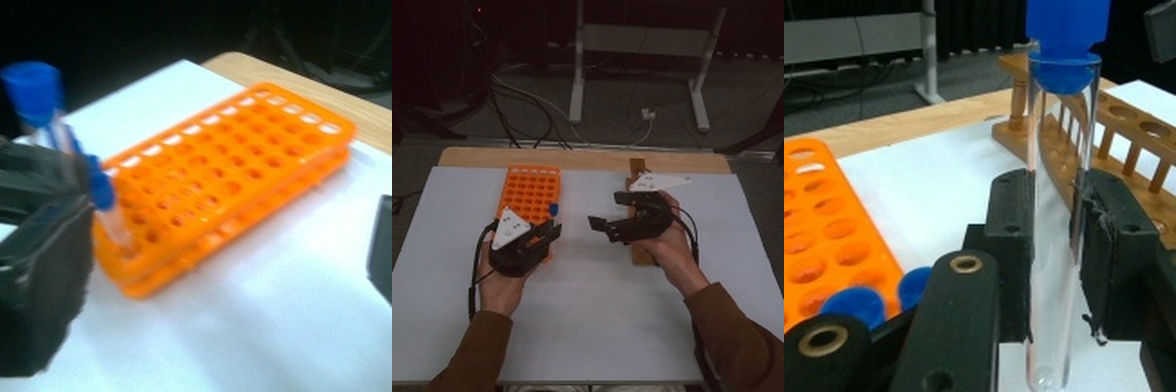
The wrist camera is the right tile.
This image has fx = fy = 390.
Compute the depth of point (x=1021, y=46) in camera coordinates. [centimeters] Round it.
~265 cm
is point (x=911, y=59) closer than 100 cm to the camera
no
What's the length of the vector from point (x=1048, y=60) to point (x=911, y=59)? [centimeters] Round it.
~237 cm
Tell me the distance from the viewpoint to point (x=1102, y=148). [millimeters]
~359 mm
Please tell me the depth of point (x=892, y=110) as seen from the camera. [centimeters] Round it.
~181 cm
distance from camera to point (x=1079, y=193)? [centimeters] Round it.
~8 cm
